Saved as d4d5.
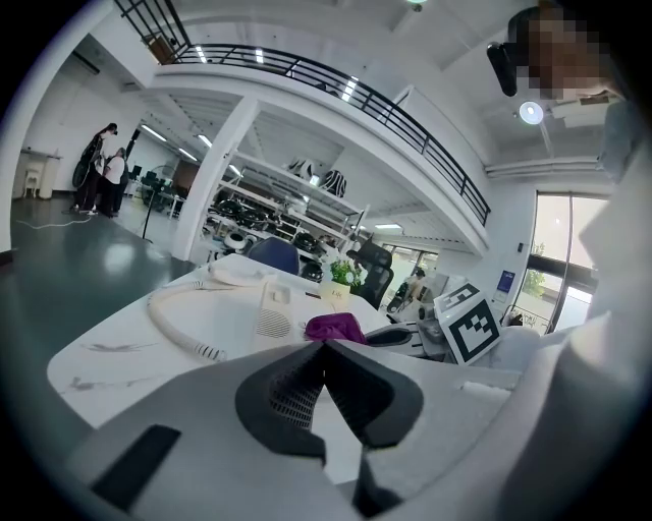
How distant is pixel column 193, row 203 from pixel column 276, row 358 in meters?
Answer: approx 2.27 m
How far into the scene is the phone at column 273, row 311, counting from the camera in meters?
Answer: Its depth is about 0.24 m.
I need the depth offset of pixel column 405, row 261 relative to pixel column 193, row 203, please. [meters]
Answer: By about 2.84 m.
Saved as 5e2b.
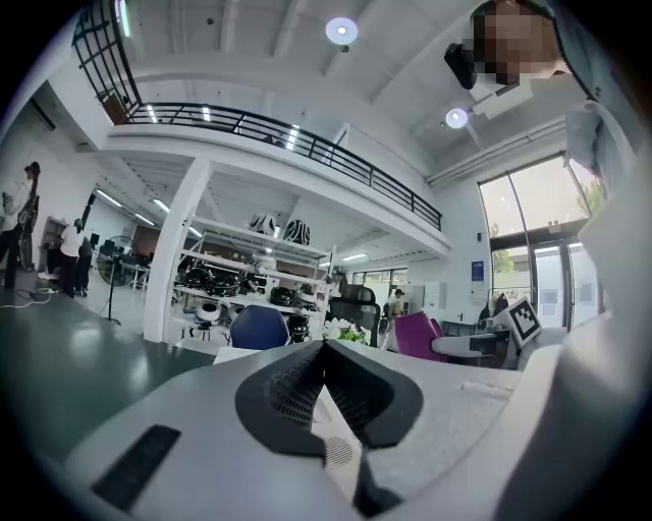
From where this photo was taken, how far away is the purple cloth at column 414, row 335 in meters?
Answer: 0.22 m from the camera.
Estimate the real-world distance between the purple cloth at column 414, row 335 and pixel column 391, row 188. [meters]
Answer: It's about 3.51 m.
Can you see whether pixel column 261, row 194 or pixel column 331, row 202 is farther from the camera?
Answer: My answer is pixel column 261, row 194.
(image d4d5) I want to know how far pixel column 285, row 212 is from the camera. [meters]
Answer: Roughly 1.78 m from the viewpoint.
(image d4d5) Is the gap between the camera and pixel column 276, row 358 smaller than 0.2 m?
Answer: Yes
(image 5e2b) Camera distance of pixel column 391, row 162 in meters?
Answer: Its depth is about 3.21 m.
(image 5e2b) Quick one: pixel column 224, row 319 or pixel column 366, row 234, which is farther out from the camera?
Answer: I'd go with pixel column 366, row 234.
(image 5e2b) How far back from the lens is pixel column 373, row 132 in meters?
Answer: Maybe 3.06 m.
